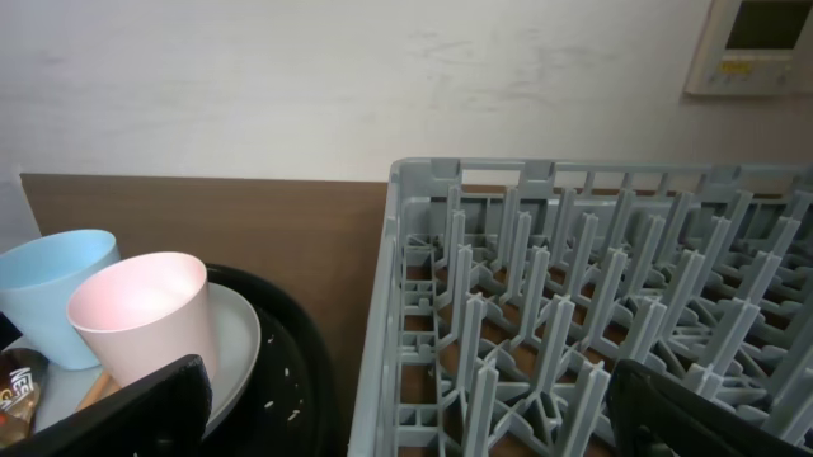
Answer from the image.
Question: If this photo were rotated a quarter turn clockwise, which part would the pale plate near x=69, y=385 end up in, top or bottom? Answer in JSON.
Answer: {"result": "top"}

Question: To separate the pink cup near x=161, y=330 from the gripper, is it good advice to move the pink cup near x=161, y=330 toward the camera image's right? Answer in JSON.
Answer: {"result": "no"}

Question: Looking at a transparency of this image from its reverse side, is the pale plate near x=69, y=385 to the right or left? Answer in JSON.
Answer: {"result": "right"}

